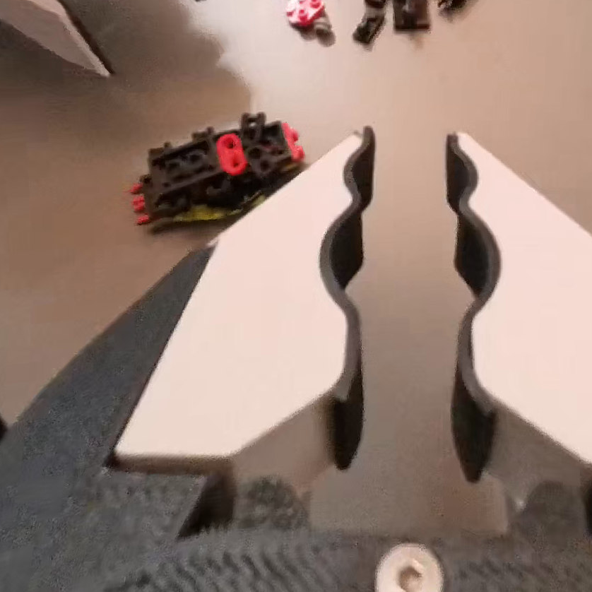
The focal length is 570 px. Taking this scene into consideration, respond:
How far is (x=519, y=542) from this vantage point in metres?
0.055

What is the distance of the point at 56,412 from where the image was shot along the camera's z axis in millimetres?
79

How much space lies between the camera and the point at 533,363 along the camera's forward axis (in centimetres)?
7.3

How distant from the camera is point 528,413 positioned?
0.068m

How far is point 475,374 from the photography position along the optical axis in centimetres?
7.3

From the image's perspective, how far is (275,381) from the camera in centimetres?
7.7

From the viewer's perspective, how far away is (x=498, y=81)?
212 mm

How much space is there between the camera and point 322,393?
7.4 cm
